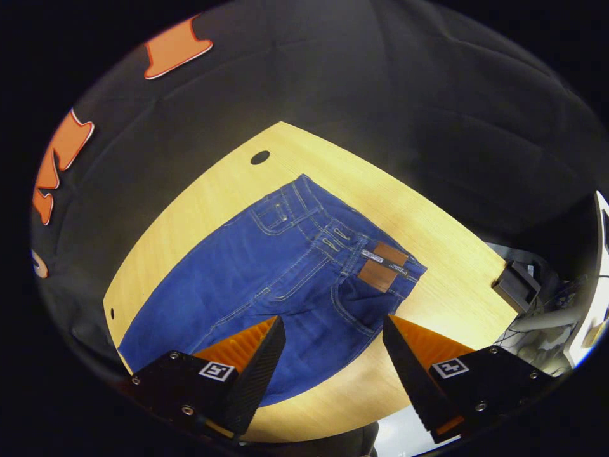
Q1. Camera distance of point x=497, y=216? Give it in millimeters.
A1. I'd estimate 694 millimeters.

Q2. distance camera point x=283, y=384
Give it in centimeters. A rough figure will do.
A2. Depth: 19 centimeters.

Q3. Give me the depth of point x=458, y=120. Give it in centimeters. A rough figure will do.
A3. Close to 46 centimeters.

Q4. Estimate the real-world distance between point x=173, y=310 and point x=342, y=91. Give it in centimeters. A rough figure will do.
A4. They're about 79 centimeters apart.

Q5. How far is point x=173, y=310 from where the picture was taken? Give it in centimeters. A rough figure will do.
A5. Roughly 31 centimeters from the viewpoint.

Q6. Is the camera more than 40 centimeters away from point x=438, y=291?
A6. no

